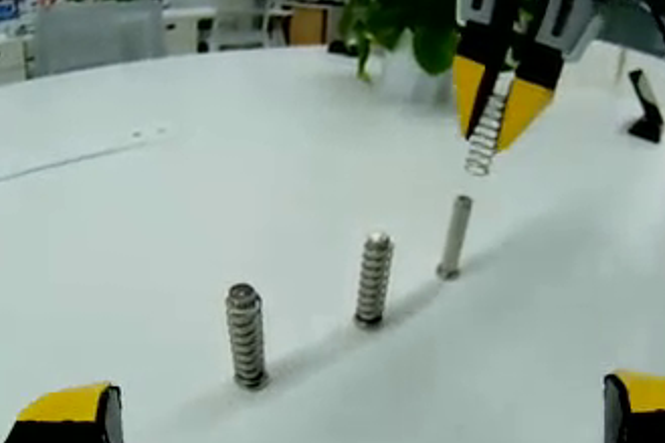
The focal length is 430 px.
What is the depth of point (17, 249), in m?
0.256
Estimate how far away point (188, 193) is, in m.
0.370
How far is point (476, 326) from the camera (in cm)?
24.8
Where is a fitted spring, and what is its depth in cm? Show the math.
Location: (486, 132)
Edges: (476, 175), (492, 94)
Size in the image = √((492 − 476)² + (175 − 94)²) = 83 px
Real size ≈ 5.1 cm
Depth = focal length × real size ÷ size in the image = 430 × 5.1 ÷ 83 = 26.4 cm
